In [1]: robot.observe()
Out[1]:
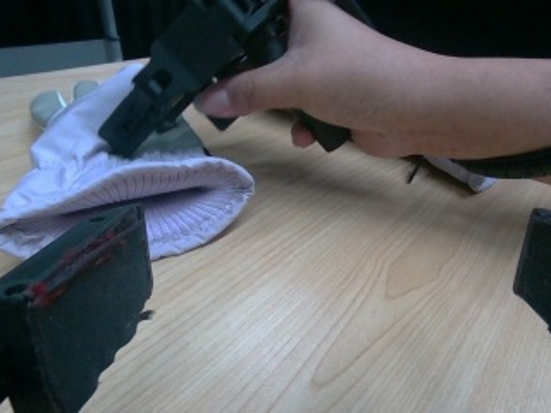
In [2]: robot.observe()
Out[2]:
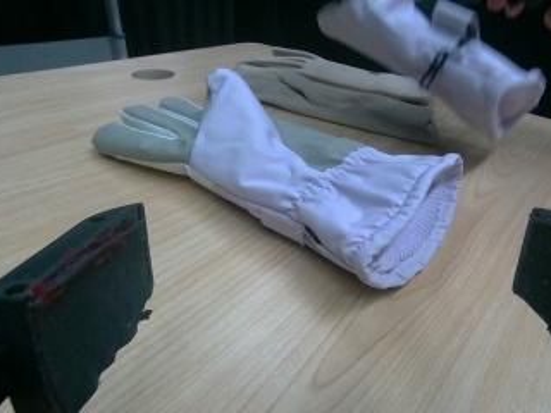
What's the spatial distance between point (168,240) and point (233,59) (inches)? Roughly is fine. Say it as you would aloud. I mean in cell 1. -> Four inches.
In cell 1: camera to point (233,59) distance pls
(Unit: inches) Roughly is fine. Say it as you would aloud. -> Eight inches.
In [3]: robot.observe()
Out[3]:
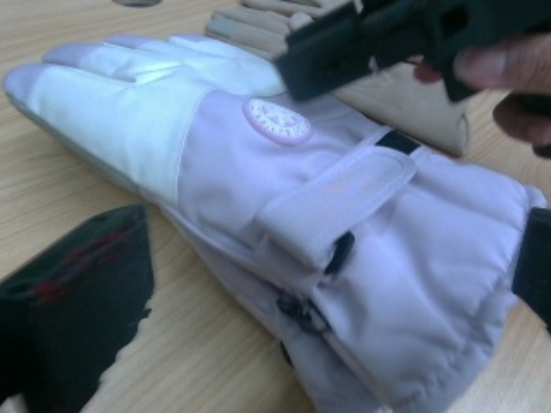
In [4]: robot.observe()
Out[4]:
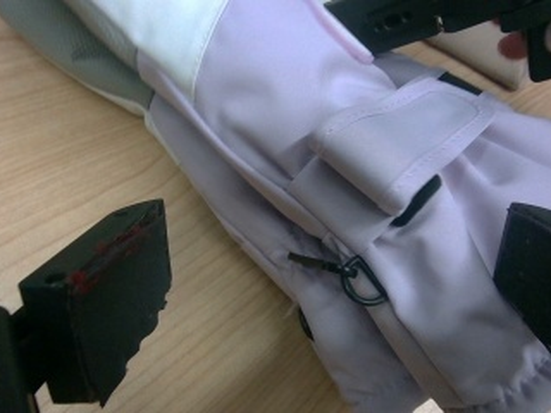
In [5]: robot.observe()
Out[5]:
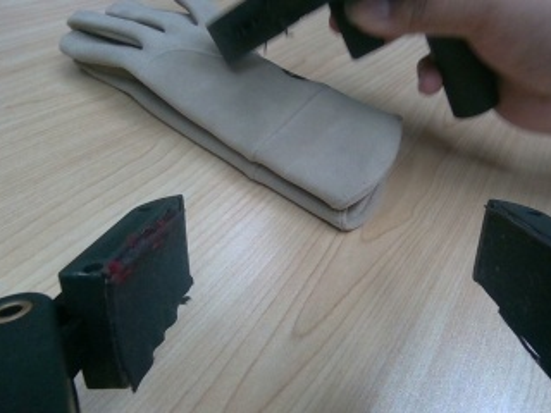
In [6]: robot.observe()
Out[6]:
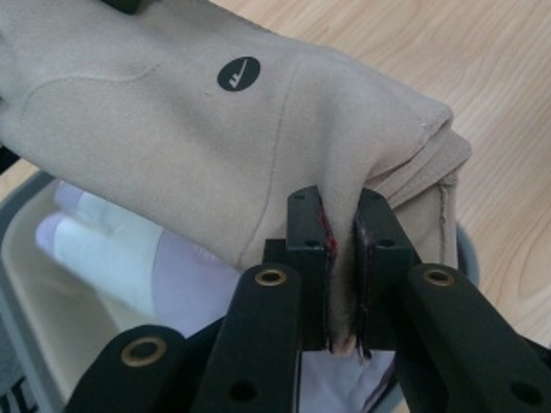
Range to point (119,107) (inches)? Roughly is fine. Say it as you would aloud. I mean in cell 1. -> Eight inches.
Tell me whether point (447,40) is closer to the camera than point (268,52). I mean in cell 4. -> Nope.
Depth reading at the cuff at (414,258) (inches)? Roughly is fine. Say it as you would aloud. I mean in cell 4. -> Four inches.
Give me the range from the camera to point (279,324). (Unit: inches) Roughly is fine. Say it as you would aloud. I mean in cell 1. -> Six inches.
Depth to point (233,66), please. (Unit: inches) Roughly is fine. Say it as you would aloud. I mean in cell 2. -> Twenty inches.
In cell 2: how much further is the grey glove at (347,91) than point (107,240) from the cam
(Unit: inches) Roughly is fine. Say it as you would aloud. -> Thirteen inches.
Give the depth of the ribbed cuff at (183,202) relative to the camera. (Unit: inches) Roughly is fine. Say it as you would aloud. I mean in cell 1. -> Eight inches.
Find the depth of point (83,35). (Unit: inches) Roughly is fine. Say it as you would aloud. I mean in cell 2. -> Thirty-seven inches.
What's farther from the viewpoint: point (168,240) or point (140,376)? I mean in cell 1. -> Point (168,240).
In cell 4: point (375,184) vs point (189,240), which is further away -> Point (189,240).
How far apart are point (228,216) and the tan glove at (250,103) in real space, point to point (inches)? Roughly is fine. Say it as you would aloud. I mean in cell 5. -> Three inches.
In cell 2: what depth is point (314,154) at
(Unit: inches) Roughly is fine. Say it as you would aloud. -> Ten inches.
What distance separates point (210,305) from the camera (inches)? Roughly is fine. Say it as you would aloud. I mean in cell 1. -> Seven inches.
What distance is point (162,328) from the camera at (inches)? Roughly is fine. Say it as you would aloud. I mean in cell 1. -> Six inches.
